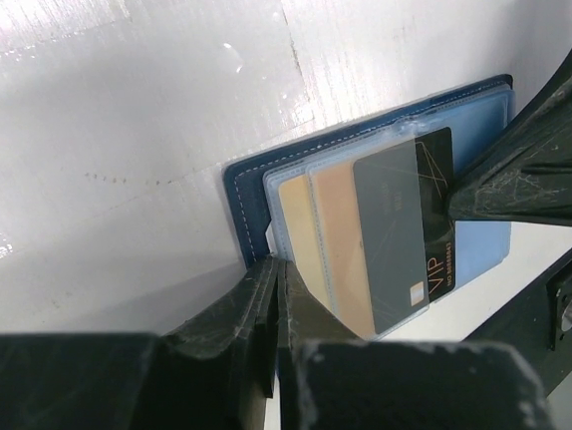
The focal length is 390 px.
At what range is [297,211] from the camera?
146mm

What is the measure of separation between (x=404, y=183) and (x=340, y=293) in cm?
5.5

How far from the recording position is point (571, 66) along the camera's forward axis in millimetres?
156

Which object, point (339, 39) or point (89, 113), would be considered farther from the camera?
point (339, 39)

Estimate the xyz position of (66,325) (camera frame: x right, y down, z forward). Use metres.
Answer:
(-0.070, 0.035, 0.122)

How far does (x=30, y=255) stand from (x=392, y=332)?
0.166m

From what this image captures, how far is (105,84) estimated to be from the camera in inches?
4.34

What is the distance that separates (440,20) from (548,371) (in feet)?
0.997

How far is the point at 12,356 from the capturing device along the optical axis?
32mm

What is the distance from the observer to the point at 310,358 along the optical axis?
3.2cm

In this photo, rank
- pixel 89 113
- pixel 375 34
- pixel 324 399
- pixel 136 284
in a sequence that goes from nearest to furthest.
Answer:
pixel 324 399, pixel 89 113, pixel 136 284, pixel 375 34

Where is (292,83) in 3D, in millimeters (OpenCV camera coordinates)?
(2, -47, 139)

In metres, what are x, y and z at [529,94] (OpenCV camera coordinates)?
(0.132, -0.065, 0.209)

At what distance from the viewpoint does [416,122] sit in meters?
0.164

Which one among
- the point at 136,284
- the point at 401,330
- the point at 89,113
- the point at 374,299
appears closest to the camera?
the point at 89,113

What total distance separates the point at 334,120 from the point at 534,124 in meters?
0.084

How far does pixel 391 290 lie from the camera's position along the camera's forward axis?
0.181m

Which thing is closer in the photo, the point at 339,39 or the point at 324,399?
the point at 324,399

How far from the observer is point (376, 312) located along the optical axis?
181mm

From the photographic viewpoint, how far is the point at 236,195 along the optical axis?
138mm

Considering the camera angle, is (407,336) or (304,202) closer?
(304,202)

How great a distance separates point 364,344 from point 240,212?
0.111 m

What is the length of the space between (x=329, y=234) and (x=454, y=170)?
71mm
